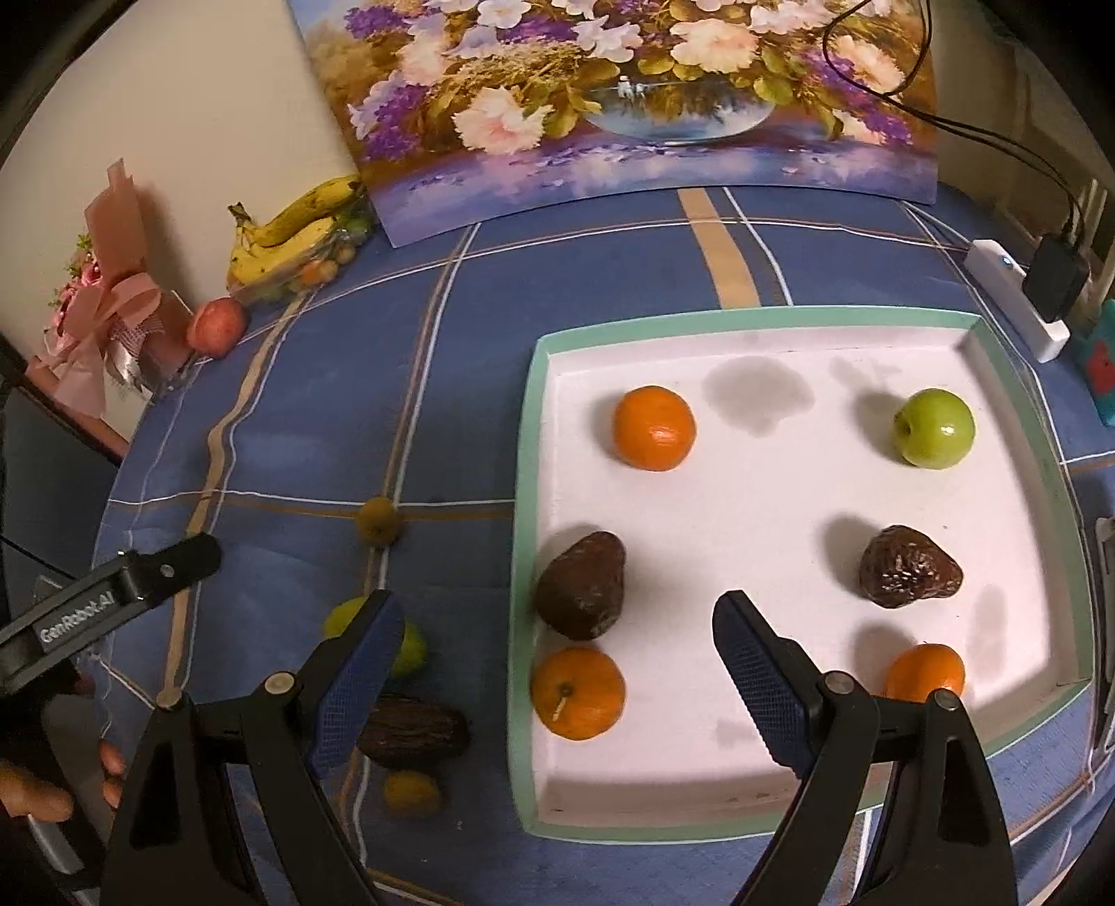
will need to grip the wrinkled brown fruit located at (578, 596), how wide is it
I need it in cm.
The wrinkled brown fruit located at (578, 596): about 4.2 centimeters.
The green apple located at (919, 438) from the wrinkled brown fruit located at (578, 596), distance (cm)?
approx 16.8 centimeters
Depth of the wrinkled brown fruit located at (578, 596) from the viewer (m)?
0.153 meters.
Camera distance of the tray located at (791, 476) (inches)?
Estimated at 7.0 inches.
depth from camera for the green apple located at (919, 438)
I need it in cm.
Around 14.1 centimeters.
